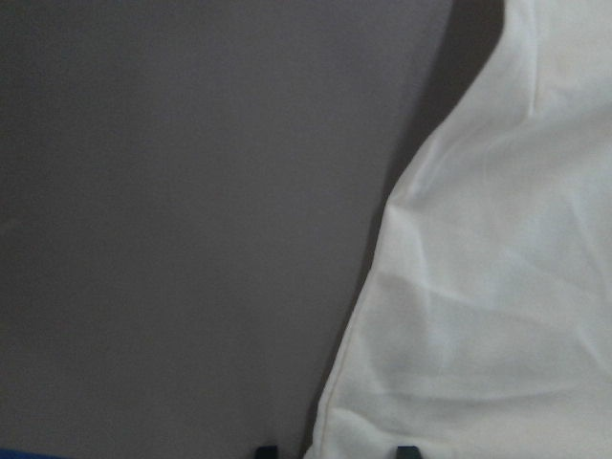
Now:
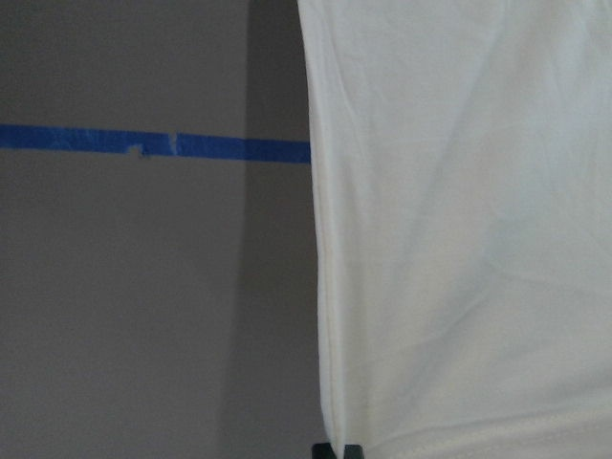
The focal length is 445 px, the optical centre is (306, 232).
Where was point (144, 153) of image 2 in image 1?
out of view
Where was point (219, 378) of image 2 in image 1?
out of view
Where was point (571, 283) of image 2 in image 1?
out of view
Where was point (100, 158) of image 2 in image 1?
out of view
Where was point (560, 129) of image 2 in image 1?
out of view
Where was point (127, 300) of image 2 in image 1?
out of view
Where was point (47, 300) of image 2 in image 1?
out of view
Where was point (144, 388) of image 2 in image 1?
out of view
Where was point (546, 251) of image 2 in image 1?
out of view
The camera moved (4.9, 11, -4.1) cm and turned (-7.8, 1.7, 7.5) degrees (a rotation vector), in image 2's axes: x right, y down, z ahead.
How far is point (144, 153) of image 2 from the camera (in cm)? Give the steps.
In image 1: out of view, so can't triangulate
Depth ≈ 20.1 cm
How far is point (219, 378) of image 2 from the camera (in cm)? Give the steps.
In image 1: out of view, so can't triangulate
Depth ≈ 22.5 cm
